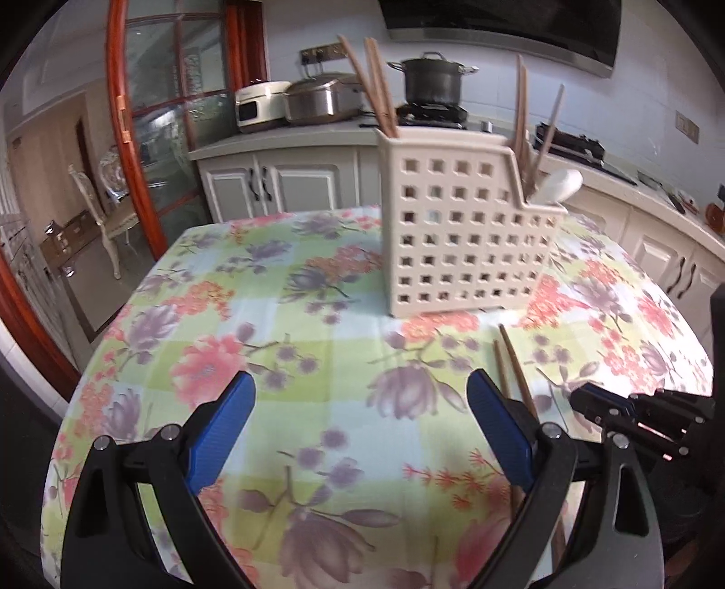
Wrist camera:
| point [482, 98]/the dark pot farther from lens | point [482, 98] |
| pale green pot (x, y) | not visible |
